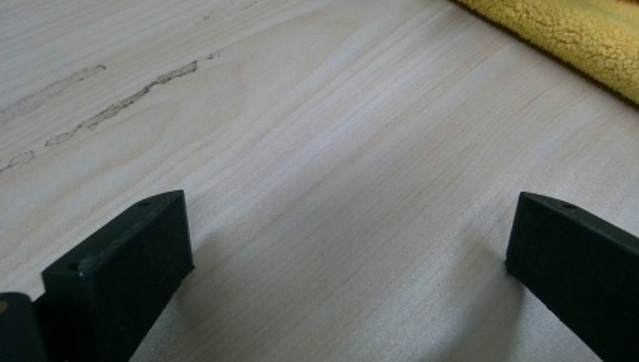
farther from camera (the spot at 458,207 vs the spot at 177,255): The spot at 458,207.
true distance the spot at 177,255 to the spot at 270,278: 28 mm.
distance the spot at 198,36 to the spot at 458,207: 126 mm.
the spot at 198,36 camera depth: 142 mm.
